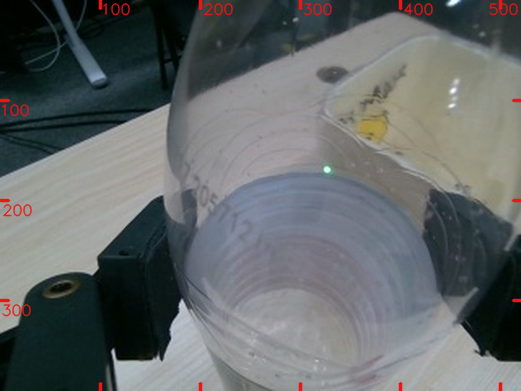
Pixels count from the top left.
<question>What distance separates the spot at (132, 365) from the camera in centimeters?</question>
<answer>27.0 cm</answer>
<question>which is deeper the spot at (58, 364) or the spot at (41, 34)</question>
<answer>the spot at (41, 34)</answer>
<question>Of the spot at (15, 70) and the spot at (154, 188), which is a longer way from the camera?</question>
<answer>the spot at (15, 70)</answer>
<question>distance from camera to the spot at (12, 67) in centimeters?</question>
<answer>158.9 cm</answer>
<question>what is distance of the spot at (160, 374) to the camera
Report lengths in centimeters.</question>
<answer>26.5 cm</answer>
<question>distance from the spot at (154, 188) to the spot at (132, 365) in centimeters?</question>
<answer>17.6 cm</answer>
